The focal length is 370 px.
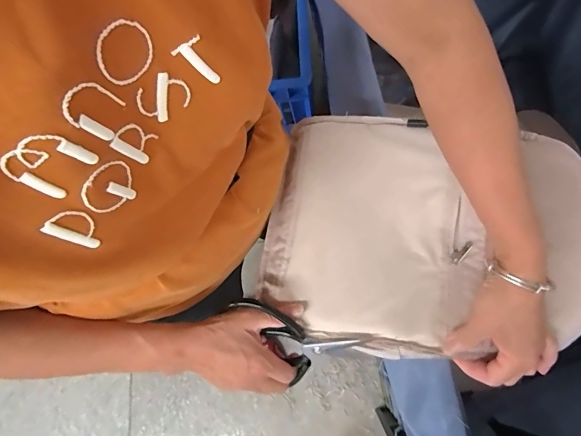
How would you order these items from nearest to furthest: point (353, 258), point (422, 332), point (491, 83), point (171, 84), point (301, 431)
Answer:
point (171, 84) → point (491, 83) → point (422, 332) → point (353, 258) → point (301, 431)

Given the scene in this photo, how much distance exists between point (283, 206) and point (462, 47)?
280 millimetres

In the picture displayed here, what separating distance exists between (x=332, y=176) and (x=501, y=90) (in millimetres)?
229

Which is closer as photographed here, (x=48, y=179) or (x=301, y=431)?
(x=48, y=179)

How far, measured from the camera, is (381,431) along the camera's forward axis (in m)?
1.092

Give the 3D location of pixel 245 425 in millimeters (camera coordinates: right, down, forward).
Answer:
(-125, 609, 1142)

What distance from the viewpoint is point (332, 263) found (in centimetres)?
44.6

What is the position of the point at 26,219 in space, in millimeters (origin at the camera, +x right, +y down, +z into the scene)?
(-134, 0, 208)

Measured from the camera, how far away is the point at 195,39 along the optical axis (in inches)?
8.32

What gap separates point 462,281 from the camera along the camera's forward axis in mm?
407

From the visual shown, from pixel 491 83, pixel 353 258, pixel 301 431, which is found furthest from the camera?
pixel 301 431

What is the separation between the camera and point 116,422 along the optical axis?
118.6 cm

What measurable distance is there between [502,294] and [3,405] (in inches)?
57.77

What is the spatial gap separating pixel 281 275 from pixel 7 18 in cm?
35.6

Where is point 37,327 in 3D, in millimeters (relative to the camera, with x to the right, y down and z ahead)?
(-232, 100, 379)

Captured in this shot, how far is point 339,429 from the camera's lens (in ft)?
3.610

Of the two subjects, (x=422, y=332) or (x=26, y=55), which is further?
(x=422, y=332)

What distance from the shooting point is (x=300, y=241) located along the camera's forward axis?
1.542 ft

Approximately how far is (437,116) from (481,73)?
0.051m

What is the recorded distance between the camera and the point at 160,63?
21.6 centimetres

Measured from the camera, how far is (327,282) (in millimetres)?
440

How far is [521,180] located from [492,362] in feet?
0.584

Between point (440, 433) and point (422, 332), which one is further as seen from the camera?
point (440, 433)
